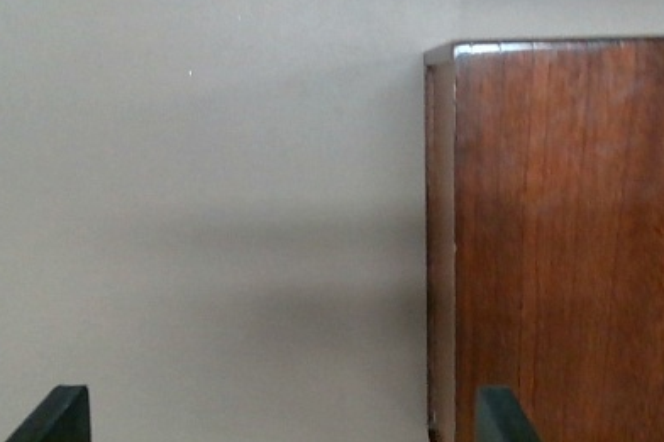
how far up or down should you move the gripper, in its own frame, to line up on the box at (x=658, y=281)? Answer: 2.5 centimetres down.
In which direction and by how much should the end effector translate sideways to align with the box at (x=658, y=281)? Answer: 19.4 centimetres right.
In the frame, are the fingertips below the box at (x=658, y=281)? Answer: Yes.
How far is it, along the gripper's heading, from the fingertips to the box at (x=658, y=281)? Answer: 19.5 centimetres.
